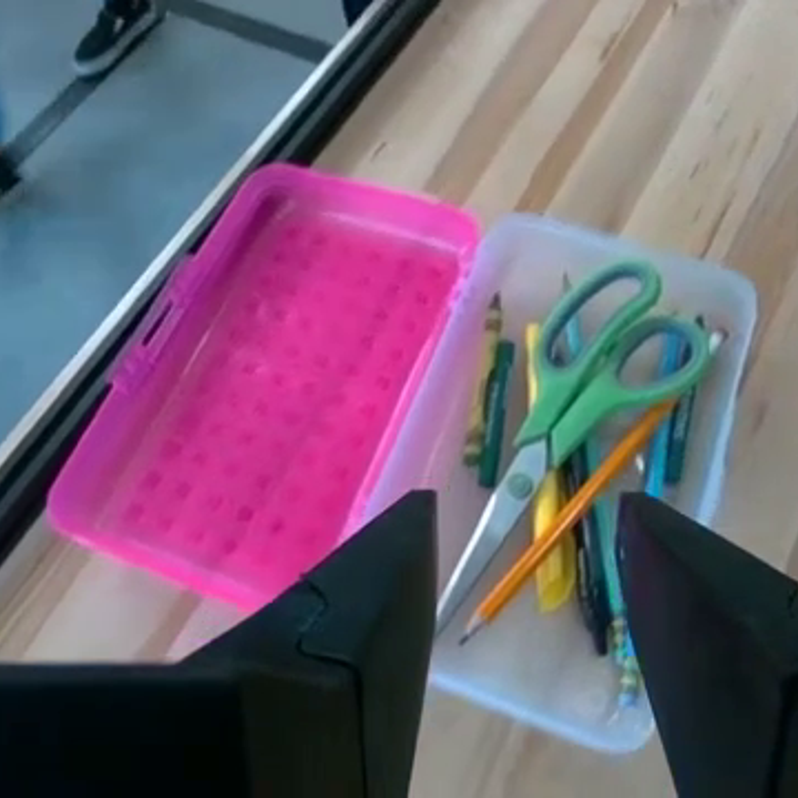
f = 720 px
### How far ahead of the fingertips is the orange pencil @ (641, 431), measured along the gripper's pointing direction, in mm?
About 198 millimeters

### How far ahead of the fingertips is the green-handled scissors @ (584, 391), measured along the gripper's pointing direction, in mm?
About 207 millimeters

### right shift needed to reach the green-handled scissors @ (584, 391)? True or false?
True

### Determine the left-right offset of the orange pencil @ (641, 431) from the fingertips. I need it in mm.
Right 63 millimeters

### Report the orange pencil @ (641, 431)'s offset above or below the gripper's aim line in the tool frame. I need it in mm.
Down 63 millimeters

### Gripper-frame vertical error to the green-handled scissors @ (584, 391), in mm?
Down 48 millimeters

